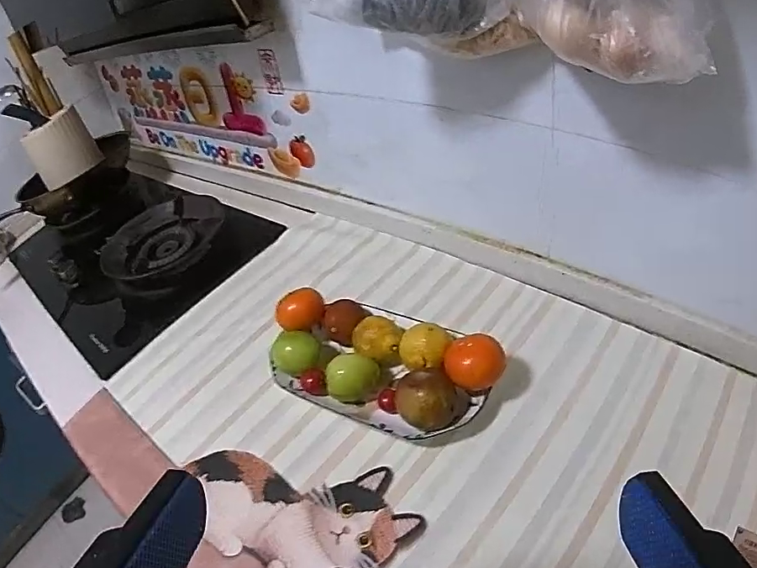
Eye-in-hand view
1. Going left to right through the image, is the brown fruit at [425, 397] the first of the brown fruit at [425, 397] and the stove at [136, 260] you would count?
No.
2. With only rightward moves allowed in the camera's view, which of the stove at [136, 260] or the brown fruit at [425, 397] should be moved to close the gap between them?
The stove.
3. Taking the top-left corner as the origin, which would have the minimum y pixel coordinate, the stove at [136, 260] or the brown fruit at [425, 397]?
The stove.
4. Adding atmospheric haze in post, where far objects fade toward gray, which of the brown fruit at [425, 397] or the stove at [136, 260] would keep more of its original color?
The brown fruit.
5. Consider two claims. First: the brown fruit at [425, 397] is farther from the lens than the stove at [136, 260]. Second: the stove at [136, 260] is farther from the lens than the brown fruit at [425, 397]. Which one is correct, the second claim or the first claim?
The second claim.
